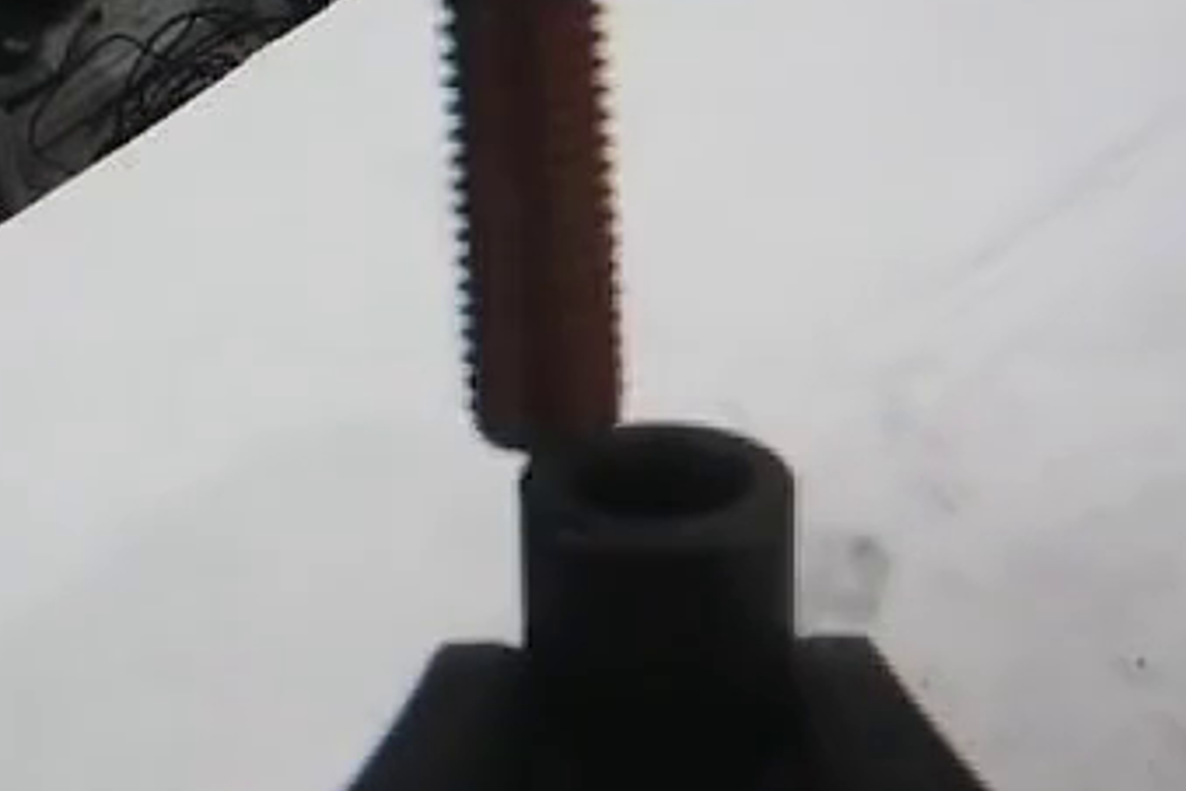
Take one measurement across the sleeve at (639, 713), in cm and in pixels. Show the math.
Physical size ≈ 1.7 cm
Edges: (521, 711), (794, 716)
Size in the image = √((794 - 521)² + (716 - 711)²) = 273 px
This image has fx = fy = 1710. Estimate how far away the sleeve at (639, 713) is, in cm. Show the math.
Depth = focal length · physical size / size in the image = 1710 · 1.7 / 273 = 10.6 cm
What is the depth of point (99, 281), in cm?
61.9
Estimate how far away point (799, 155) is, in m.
0.494
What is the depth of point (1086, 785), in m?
0.298
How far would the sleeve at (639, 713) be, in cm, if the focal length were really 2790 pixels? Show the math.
Depth = focal length · physical size / size in the image = 2790 · 1.7 / 273 = 17.4 cm
